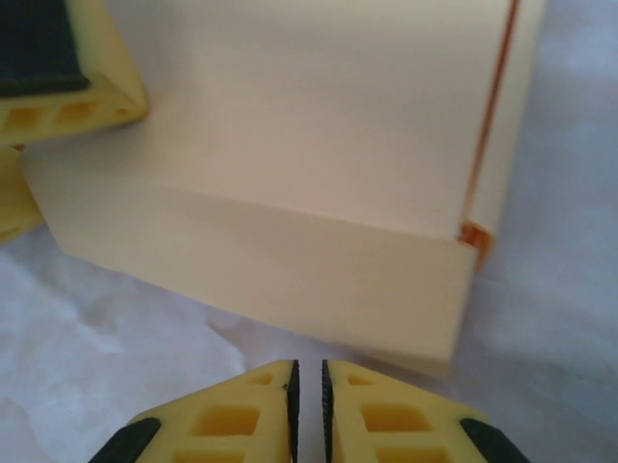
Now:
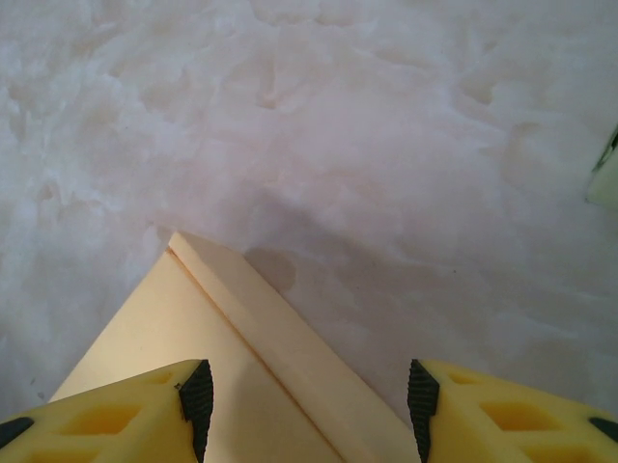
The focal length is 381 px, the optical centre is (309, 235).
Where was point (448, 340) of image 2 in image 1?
out of view
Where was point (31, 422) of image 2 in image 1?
on the gripper
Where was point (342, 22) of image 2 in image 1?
out of view
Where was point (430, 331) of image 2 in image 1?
out of view
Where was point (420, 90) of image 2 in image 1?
out of view
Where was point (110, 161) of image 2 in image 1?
out of view
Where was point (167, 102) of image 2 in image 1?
out of view
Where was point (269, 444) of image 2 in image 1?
out of view
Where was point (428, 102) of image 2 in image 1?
out of view
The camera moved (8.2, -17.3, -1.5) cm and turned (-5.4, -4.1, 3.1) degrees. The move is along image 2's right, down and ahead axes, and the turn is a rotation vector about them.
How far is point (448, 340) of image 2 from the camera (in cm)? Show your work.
Same point in image 1: out of view, so can't triangulate
Depth by eye ≈ 12.2 cm
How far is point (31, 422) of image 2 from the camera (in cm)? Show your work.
Same point in image 1: it moves with the camera, so can't triangulate
Depth by eye ≈ 6.2 cm
